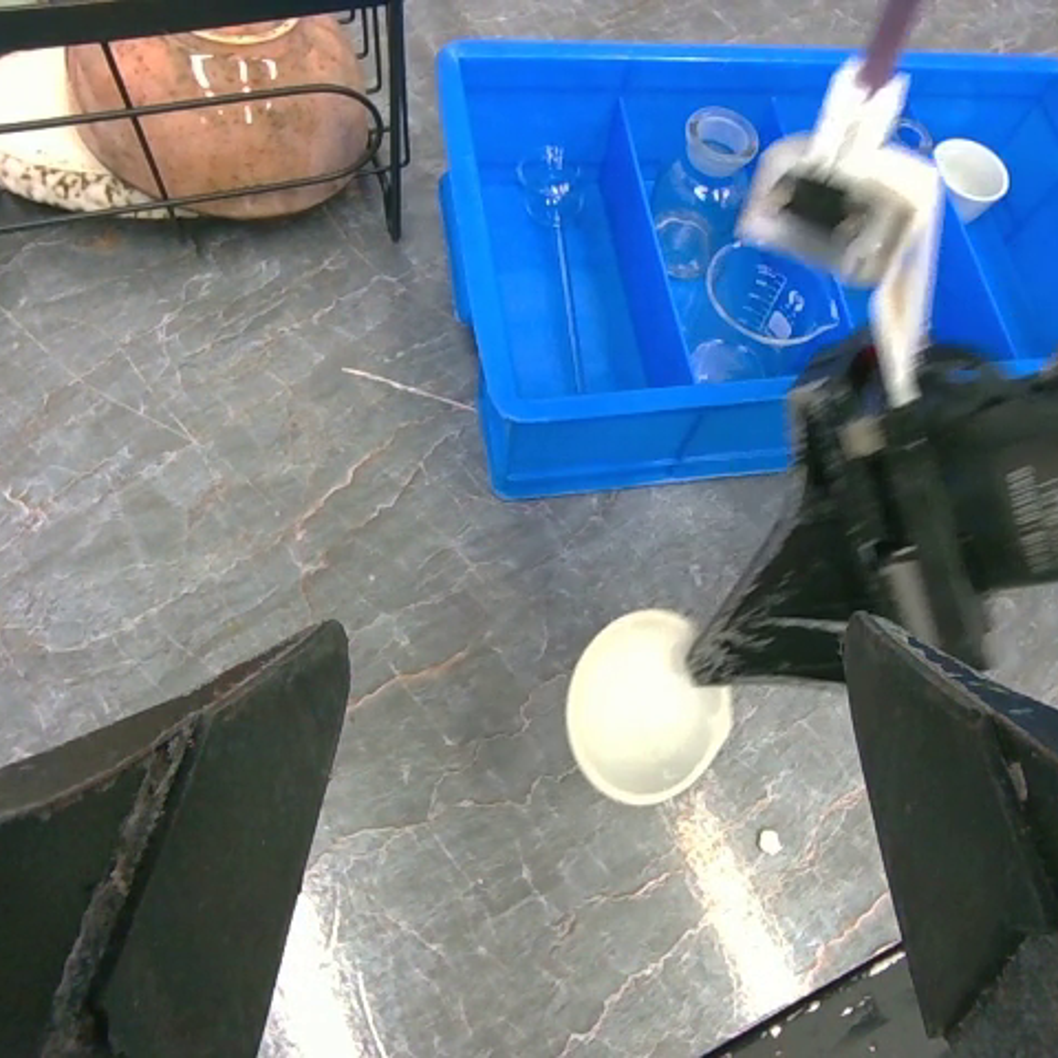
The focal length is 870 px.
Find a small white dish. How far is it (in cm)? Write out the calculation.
Pixel: (651, 706)
Edge pixels: (599, 634), (689, 788)
Span in the image = sqrt((689 - 599)^2 + (788 - 634)^2) = 178 px
Real span ≈ 6.0 cm
Distance from the camera = focal length * real span / span in the image = 870 * 6.0 / 178 = 29.3 cm
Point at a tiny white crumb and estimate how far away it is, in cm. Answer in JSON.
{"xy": [772, 838], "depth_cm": 36.5}
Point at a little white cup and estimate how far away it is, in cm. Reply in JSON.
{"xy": [970, 173], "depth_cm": 48.4}
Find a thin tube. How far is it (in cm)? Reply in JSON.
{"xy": [558, 223], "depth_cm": 45.4}
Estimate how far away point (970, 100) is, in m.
0.469
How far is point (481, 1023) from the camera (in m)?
0.320
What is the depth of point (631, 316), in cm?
43.7
